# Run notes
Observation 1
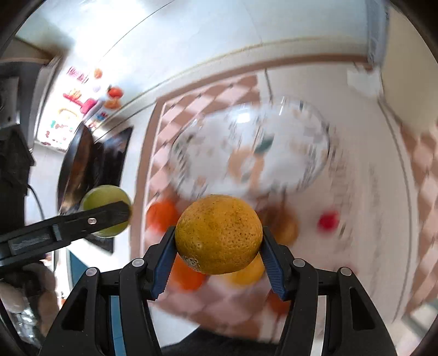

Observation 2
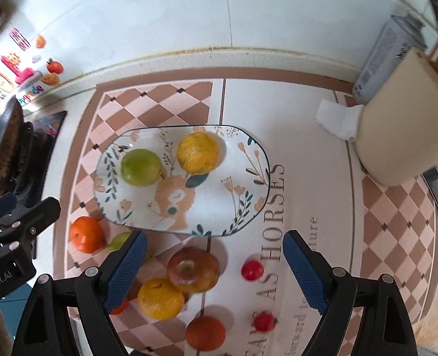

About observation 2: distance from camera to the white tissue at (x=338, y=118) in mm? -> about 279 mm
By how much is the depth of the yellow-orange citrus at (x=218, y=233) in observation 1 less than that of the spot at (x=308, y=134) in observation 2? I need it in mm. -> 200 mm
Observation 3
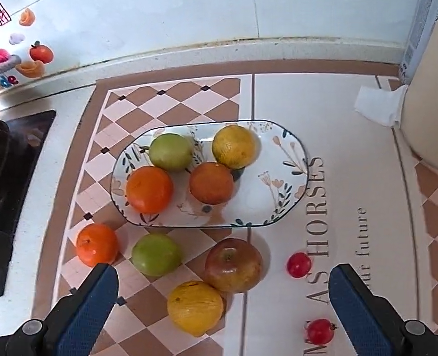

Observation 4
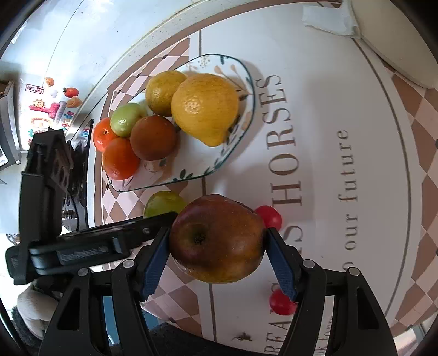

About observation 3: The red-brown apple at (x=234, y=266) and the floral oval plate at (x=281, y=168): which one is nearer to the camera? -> the red-brown apple
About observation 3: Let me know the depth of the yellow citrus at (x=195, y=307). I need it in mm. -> about 281 mm
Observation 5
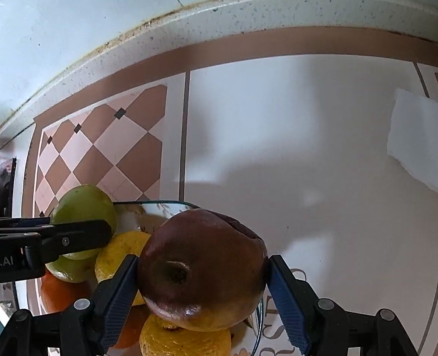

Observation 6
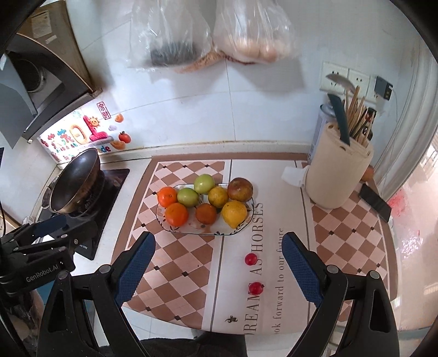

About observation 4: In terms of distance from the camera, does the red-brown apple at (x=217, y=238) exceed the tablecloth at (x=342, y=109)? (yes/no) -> no
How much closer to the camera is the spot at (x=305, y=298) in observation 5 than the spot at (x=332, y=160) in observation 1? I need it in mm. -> 138 mm
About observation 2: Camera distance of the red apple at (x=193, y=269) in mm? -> about 198 mm
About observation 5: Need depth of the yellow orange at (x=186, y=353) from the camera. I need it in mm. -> about 97 mm
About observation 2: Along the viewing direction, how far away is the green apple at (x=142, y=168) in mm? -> about 247 mm
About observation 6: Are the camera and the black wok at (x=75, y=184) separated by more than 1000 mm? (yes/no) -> no
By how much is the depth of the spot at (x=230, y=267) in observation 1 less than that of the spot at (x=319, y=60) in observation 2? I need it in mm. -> 200 mm
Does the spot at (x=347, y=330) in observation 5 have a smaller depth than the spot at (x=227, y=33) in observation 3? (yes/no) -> yes
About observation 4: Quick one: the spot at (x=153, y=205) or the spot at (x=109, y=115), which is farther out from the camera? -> the spot at (x=109, y=115)
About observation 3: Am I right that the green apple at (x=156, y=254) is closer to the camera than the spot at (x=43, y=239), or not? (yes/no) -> yes
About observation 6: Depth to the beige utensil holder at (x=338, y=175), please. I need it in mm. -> about 325 mm
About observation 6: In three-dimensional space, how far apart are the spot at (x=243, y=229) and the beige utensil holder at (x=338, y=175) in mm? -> about 278 mm
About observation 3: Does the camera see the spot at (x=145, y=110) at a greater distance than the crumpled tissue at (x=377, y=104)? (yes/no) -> yes
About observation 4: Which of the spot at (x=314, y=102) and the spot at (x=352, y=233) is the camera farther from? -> the spot at (x=314, y=102)
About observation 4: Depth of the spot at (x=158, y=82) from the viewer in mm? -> about 150 mm
